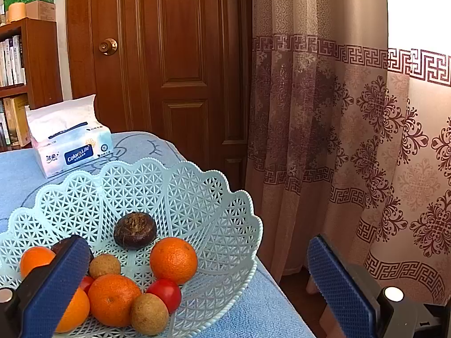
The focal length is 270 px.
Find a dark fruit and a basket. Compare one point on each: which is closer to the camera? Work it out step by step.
Dark fruit: pixel (136, 230), depth ≈ 23.8 cm
Basket: pixel (192, 205), depth ≈ 26.8 cm
Compare the depths: 23.8 < 26.8
Closer: dark fruit
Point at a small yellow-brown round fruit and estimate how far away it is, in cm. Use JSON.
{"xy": [148, 314], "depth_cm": 14.7}
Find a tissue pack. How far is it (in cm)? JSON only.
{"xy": [69, 137], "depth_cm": 40.0}
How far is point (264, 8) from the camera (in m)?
0.74
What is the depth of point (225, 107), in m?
1.16
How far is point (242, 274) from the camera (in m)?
0.16
